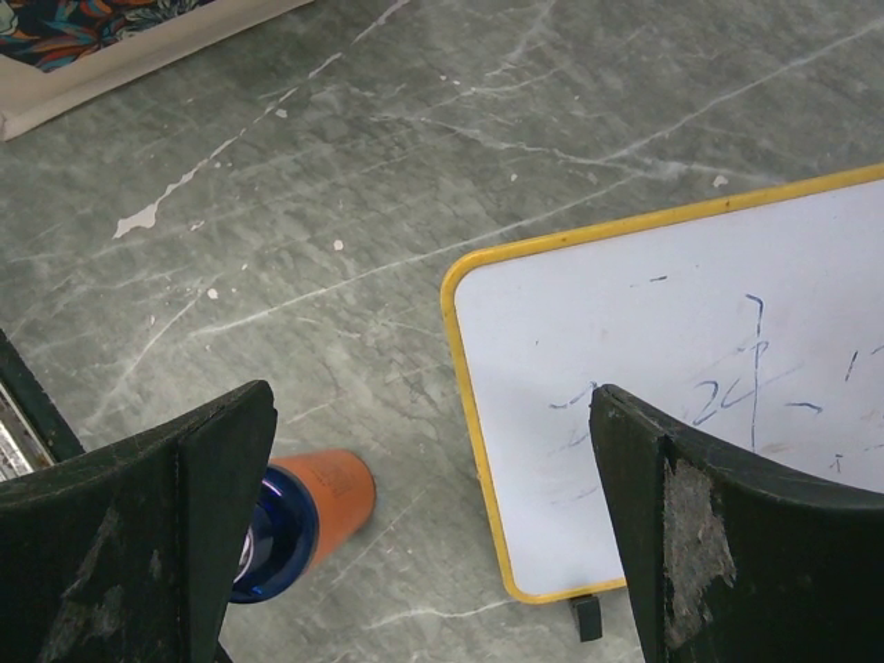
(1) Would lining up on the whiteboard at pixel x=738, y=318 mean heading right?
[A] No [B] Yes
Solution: B
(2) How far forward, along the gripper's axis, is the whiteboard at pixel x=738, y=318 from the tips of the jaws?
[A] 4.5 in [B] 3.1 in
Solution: B
